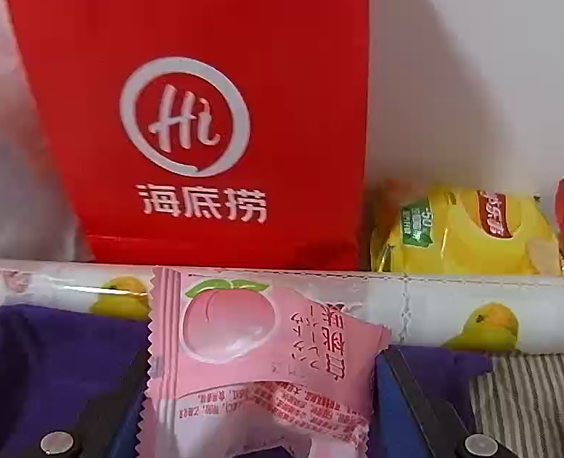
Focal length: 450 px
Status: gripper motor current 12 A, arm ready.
Estimate the camera's range to point (456,171). Use centimeters. A rough figure will do. Leave out the unit.
40
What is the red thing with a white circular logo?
A paper bag
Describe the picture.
A gripper is at a pink packet with a peach on it, in front of a fruit-patterned roll, a red paper bag and a yellow snack bag.
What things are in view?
A red paper bag, a pink packet, a yellow snack bag, a fruit-patterned roll, and purple and striped fabric.
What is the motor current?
The gripper motor current is 12 A.
